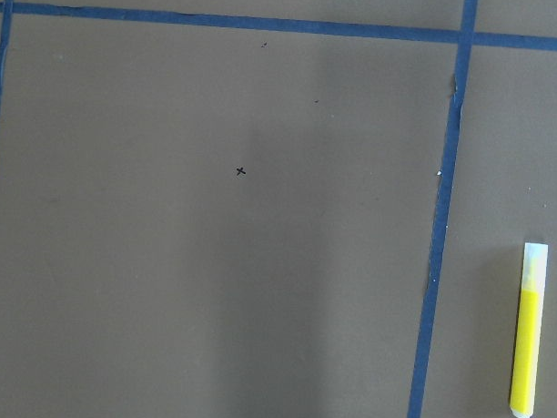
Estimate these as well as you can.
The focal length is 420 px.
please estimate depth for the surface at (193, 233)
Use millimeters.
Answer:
363 millimeters.
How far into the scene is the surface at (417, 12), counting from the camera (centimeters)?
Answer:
33.3 centimeters.
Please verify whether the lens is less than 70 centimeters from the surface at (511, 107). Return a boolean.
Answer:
True
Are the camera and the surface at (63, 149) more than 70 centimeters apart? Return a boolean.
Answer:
False
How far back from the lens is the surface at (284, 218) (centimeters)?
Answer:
35.2 centimeters.
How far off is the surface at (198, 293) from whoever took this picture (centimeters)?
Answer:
36.3 centimeters.
